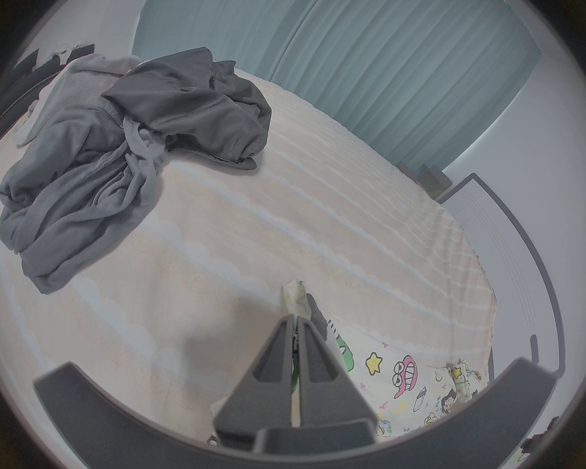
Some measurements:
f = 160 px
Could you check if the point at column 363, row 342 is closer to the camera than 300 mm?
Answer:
Yes.
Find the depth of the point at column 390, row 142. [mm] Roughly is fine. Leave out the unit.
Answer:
1159
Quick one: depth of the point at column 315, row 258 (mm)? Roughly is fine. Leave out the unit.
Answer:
180
